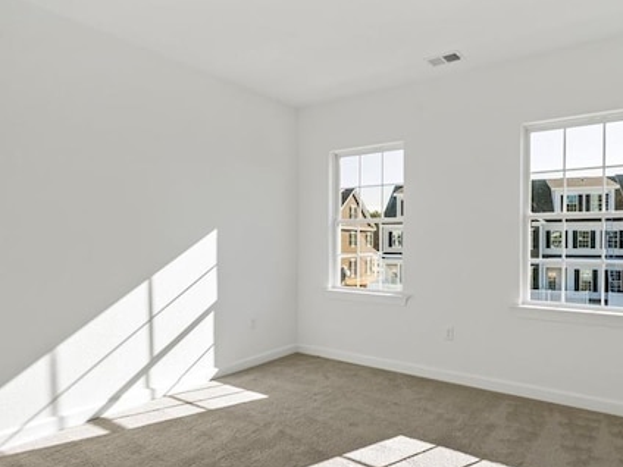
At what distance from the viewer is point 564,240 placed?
3.45 meters

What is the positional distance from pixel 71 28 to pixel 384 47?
2.32 m

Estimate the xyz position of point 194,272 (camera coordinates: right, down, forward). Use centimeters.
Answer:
(-105, 36, 411)

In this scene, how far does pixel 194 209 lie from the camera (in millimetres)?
4124

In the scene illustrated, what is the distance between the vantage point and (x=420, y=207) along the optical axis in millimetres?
4194

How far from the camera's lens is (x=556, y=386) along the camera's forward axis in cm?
338

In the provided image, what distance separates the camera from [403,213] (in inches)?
172

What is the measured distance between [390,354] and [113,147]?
3144 mm

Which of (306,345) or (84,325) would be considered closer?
(84,325)

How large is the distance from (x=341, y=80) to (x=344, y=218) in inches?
59.4

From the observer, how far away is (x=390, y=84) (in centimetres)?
433

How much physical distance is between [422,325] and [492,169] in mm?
1623

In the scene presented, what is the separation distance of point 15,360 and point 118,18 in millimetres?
2432

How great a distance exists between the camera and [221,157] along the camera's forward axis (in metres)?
4.37

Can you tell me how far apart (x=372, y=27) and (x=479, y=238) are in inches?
78.8

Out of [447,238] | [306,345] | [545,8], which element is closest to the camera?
[545,8]

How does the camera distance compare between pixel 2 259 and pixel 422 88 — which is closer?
pixel 2 259

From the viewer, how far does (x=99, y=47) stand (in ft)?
11.3

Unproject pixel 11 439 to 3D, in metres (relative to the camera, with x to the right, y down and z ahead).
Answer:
(-1.90, 1.32, 2.99)

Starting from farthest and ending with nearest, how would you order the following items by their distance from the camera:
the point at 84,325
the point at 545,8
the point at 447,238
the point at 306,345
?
the point at 306,345
the point at 447,238
the point at 84,325
the point at 545,8

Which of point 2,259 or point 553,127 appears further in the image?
point 553,127

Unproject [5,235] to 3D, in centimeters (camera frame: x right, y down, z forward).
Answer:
(-194, 1, 299)

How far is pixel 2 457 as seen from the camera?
112 inches
